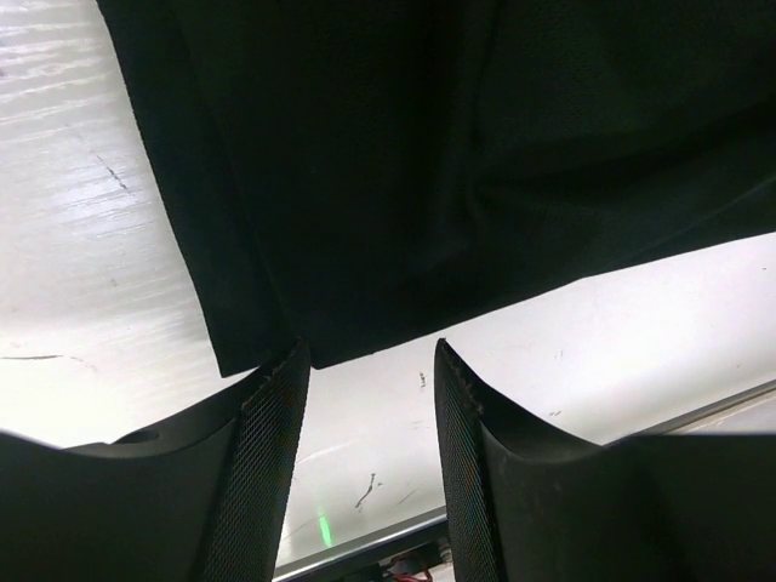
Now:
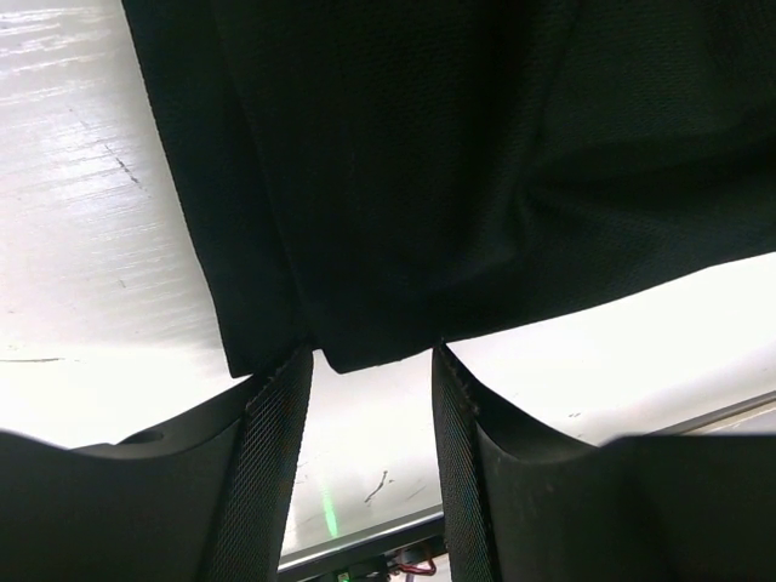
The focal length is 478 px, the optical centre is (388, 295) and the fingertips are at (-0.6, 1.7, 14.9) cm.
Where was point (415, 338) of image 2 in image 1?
[388, 331]
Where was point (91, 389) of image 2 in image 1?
[86, 387]
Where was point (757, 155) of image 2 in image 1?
[680, 153]
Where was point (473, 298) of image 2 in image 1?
[438, 291]
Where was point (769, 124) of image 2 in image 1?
[685, 125]
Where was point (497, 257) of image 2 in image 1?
[453, 248]
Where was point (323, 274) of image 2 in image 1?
[296, 270]
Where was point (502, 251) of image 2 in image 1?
[457, 242]
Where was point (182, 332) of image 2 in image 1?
[170, 329]
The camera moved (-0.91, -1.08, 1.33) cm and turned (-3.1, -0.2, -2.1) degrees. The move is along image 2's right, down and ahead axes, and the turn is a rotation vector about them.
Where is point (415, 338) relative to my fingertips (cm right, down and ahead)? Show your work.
Same point in image 1: (388, 331)
Lens distortion: small
With the camera's turn undone = (388, 331) rotated by (3.1, 0.2, 2.1) degrees = (389, 305)
Parallax in y = 305 − 338 = -33 px
Pixels from centre = 305 − 295 = 10 px
Depth = (focal length × move down − pixels from centre × move ahead) / parallax = (478 × (-1.08) − 10 × 1.33) / (-33) = (-516.24 − 13.3) / (-33) = -529.54 / (-33) = 16.0 cm
Right of the camera = (x − centre x) × depth / focal length = (415 − 388) × 16.0 / 478 = 0.9 cm
Down from the camera = (y − centre y) × depth / focal length = (338 − 295) × 16.0 / 478 = 1.4 cm
From the fingertips = (right, down, depth) − fingertips = (0.9, 1.4, 16.0) − (-0.6, 1.7, 14.9) = (1.5, -0.3, 1.1) cm
Is that point where the fingertips would close? maybe
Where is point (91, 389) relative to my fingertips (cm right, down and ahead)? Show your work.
Same point in image 1: (86, 387)
Lens distortion: small
With the camera's turn undone = (86, 387) rotated by (3.1, 0.2, 2.1) degrees = (88, 349)
Parallax in y = 349 − 389 = -40 px
Pixels from centre = 349 − 295 = 54 px
Depth = (focal length × move down − pixels from centre × move ahead) / parallax = (478 × (-1.08) − 54 × 1.33) / (-40) = (-516.24 − 71.82) / (-40) = -588.06 / (-40) = 14.7 cm
Right of the camera = (x − centre x) × depth / focal length = (91 − 388) × 14.7 / 478 = -9.1 cm
Down from the camera = (y − centre y) × depth / focal length = (389 − 295) × 14.7 / 478 = 2.9 cm
From the fingertips = (right, down, depth) − fingertips = (-9.1, 2.9, 14.7) − (-0.6, 1.7, 14.9) = (-8.5, 1.2, -0.2) cm
Is that point where the fingertips would close? no
